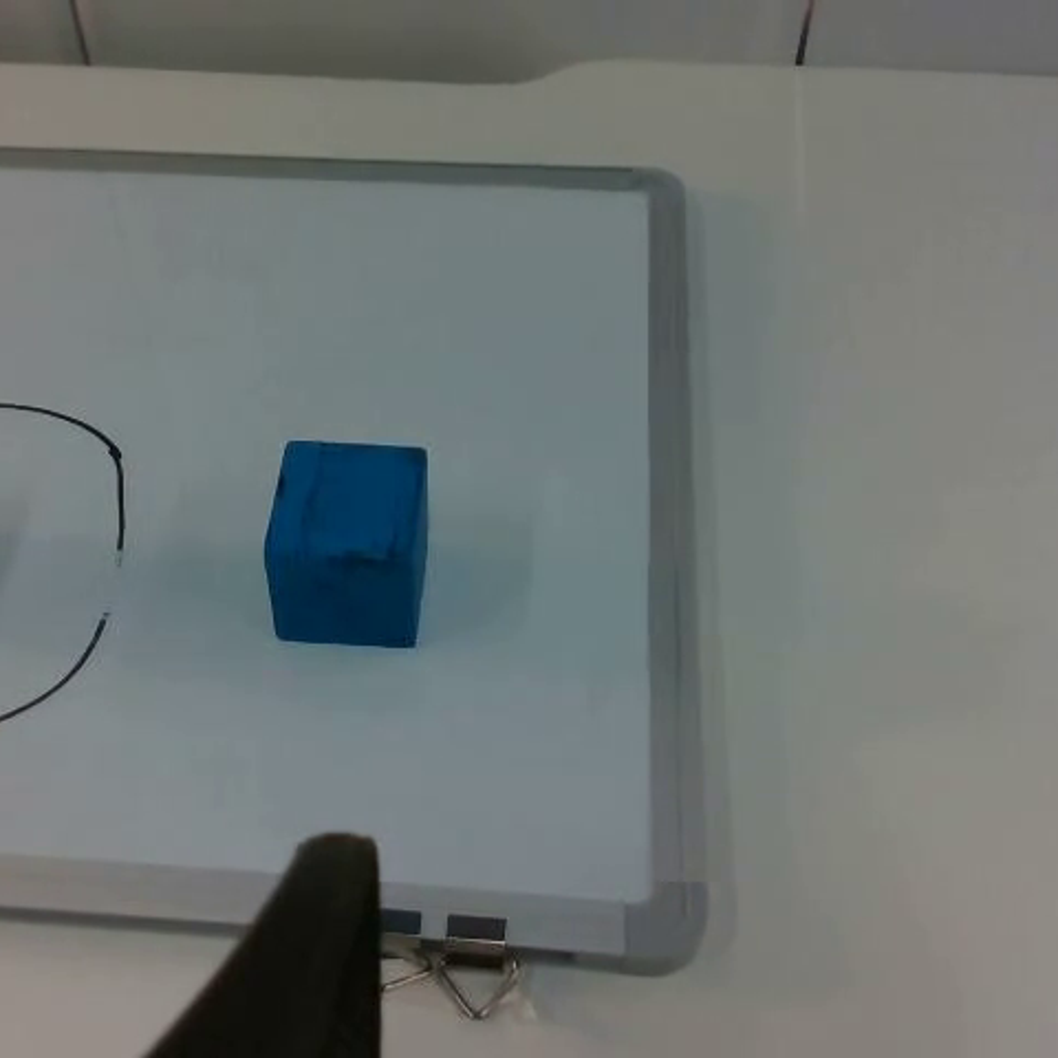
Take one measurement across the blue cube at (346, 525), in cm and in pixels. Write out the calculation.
Real size ≈ 6.8 cm
Edge pixels: (340, 644), (351, 444)
Apparent size = √((351 − 340)² + (644 − 444)²) = 200 px
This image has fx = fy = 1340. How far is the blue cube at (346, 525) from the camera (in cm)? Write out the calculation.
Depth = focal length × real size ÷ apparent size = 1340 × 6.8 ÷ 200 = 45.6 cm
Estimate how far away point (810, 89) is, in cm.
66.7
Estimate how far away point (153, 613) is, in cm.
47.0
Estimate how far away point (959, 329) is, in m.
0.55
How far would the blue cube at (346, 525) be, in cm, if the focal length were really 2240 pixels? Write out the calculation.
Depth = focal length × real size ÷ apparent size = 2240 × 6.8 ÷ 200 = 76.2 cm
